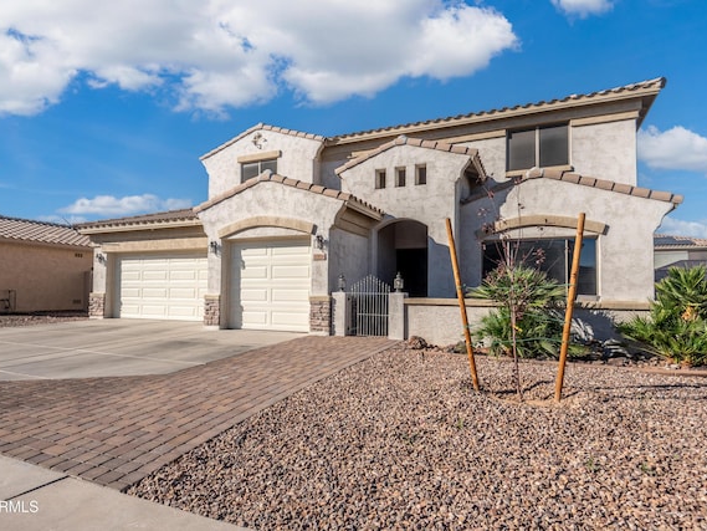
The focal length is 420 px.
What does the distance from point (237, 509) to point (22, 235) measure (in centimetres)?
2266

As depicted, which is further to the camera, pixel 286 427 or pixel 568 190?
pixel 568 190

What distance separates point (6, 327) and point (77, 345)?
6.02m

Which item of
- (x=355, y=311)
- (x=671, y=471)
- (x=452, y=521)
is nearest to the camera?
(x=452, y=521)

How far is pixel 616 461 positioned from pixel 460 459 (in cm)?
138

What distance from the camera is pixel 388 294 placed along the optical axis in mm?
11087

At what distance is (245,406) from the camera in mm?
5426

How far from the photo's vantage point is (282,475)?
3.69 m

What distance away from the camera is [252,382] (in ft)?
21.8

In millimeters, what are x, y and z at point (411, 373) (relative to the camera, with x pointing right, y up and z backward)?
(995, -1853, -7288)

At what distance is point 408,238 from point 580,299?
6605 millimetres

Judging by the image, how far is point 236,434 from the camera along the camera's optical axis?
14.8 feet

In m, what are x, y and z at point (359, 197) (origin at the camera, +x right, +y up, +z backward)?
(0.20, 2.35, -14.60)

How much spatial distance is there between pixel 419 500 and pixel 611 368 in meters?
6.49

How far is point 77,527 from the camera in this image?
2.91 meters

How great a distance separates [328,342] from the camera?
1054cm

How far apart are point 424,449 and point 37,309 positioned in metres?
22.9

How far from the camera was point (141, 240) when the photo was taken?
16.5 metres

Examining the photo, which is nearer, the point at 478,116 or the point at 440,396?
the point at 440,396

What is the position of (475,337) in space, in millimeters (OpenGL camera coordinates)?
(2754, -1634, -9666)

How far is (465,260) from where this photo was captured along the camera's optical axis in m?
13.6

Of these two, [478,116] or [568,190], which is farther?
[478,116]

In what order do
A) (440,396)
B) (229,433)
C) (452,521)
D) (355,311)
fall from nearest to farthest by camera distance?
1. (452,521)
2. (229,433)
3. (440,396)
4. (355,311)
